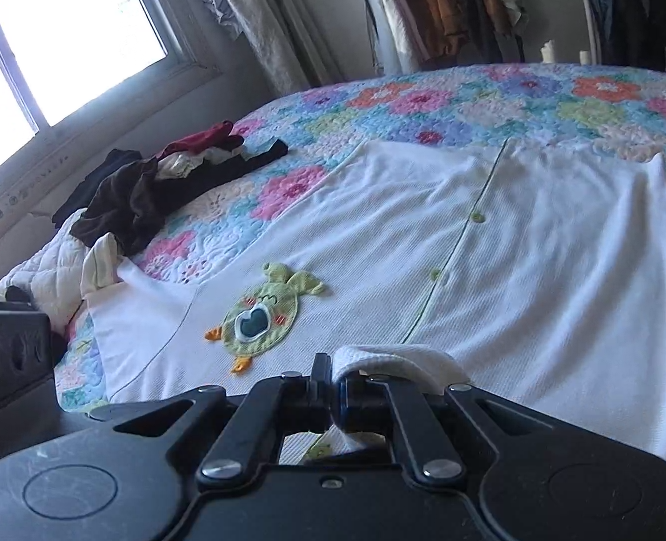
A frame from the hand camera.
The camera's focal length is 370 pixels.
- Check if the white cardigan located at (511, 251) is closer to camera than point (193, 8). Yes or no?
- Yes
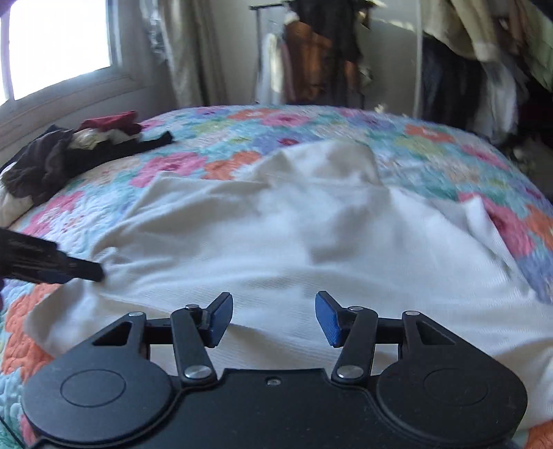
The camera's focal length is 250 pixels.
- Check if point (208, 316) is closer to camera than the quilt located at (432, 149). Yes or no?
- Yes
